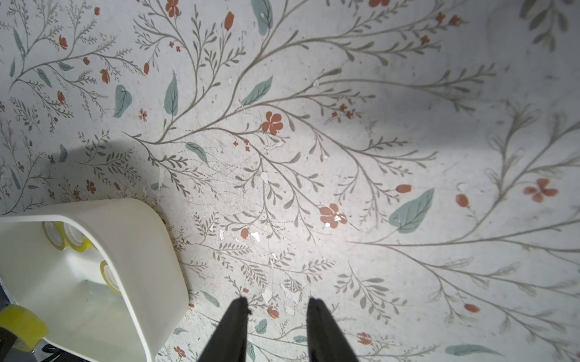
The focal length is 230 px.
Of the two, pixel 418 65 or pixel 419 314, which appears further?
pixel 419 314

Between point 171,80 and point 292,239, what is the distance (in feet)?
0.507

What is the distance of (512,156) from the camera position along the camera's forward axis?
0.125 meters

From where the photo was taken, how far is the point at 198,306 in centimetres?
25.7

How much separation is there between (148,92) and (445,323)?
0.284 m

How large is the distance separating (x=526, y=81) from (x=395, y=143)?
2.40 inches

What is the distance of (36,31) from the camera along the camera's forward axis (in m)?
0.213

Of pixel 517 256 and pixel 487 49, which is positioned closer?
pixel 487 49

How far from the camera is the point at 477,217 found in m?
0.139

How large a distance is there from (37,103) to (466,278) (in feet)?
1.432

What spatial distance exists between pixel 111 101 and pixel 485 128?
0.288 metres

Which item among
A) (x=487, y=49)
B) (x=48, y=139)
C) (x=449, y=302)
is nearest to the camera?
(x=487, y=49)

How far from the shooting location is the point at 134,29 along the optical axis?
0.578 feet

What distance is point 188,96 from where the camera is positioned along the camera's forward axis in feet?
0.586

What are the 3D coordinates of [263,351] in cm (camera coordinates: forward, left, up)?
(24.1, 2.9, -16.9)

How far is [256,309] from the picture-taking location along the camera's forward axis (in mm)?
226

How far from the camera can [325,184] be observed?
164 millimetres

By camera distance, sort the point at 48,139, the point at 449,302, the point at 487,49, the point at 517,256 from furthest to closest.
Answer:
1. the point at 48,139
2. the point at 449,302
3. the point at 517,256
4. the point at 487,49

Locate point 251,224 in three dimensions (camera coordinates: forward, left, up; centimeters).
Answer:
(19.6, 3.4, -3.5)

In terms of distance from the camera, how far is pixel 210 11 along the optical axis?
0.501 feet

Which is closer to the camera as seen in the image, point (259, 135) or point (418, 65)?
point (418, 65)

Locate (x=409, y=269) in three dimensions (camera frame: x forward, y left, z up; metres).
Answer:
(0.162, -0.082, -0.057)

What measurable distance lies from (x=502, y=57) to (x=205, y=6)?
0.571 feet
